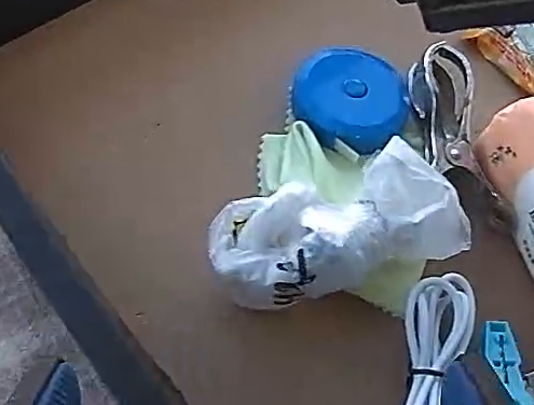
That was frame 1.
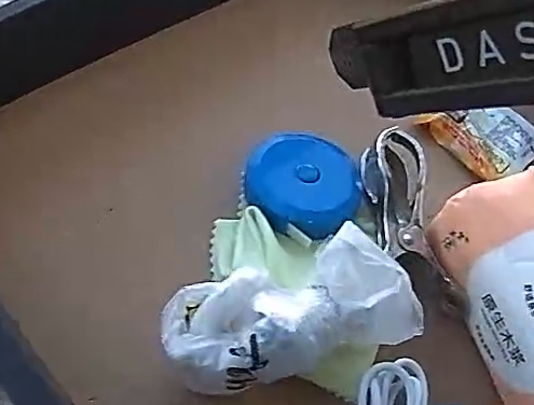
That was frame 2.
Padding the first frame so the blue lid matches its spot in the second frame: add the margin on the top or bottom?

Top.

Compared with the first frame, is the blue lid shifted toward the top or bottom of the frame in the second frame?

Bottom.

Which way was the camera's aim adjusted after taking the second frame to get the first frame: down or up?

Down.

